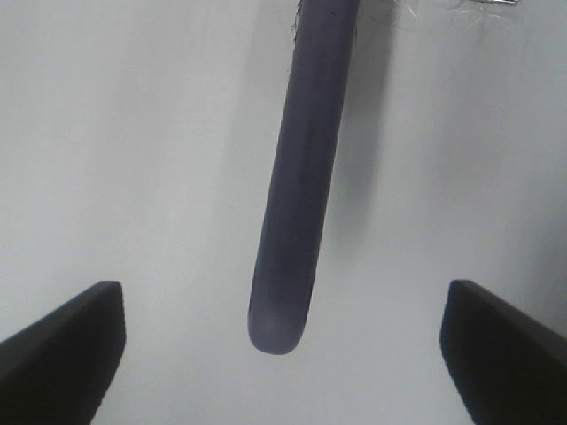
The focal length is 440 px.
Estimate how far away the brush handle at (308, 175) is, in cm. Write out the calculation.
Physical span: about 2.7 cm
Endpoints: (273, 169), (330, 179)
Span in the image = sqrt((330 - 273)^2 + (179 - 169)^2) = 58 px
Distance from the camera = focal length * physical span / span in the image = 440 * 2.7 / 58 = 20.5 cm
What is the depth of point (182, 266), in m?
0.338
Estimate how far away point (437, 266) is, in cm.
32.8
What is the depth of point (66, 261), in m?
0.342
